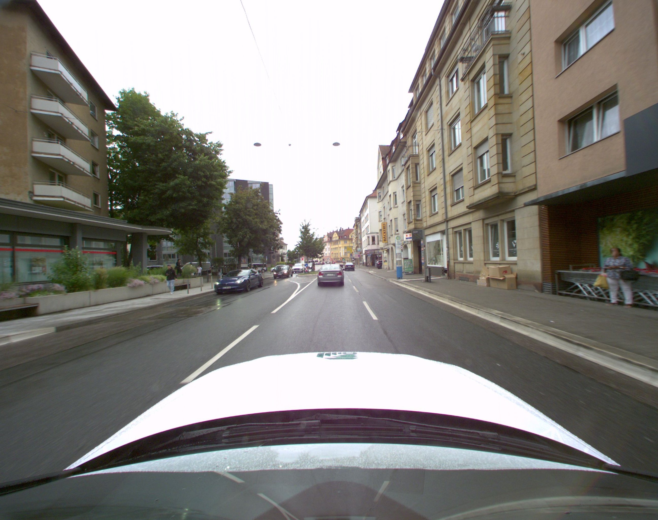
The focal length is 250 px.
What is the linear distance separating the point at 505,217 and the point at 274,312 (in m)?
10.8

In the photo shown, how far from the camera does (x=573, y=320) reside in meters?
5.51

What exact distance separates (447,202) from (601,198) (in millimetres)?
8879

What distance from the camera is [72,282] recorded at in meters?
11.1

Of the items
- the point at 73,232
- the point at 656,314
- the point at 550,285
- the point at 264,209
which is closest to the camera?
the point at 656,314

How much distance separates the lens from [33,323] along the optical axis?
7.84 metres

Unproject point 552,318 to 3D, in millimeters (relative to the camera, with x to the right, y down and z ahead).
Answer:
(5088, 1372, 5727)

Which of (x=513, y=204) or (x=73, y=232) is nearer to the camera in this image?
(x=513, y=204)

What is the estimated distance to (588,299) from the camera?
7.63 m

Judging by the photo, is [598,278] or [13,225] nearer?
[598,278]

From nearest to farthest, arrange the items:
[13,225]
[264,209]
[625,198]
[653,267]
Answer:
[653,267] < [625,198] < [13,225] < [264,209]

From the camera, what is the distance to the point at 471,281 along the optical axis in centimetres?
1400

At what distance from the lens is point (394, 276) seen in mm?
22687

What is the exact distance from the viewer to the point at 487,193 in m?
11.1

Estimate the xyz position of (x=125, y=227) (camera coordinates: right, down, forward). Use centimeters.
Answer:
(-1464, -215, 1733)

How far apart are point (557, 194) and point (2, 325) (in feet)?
58.4

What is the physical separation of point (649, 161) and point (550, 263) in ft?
14.0

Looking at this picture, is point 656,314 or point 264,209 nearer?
point 656,314

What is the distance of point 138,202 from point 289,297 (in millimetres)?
22368

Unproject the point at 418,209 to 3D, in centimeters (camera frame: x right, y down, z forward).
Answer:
(786, -449, 2264)

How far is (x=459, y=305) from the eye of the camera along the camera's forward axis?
8372 mm

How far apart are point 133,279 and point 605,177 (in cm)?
2031

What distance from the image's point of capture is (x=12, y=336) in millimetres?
6324
